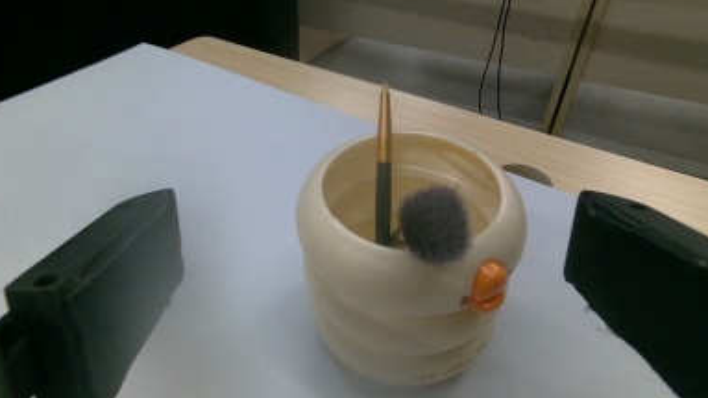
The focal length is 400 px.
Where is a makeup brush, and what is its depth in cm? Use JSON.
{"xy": [433, 232], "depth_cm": 12.8}
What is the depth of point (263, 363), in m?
0.22
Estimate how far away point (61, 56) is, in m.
0.86
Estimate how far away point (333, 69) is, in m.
1.96
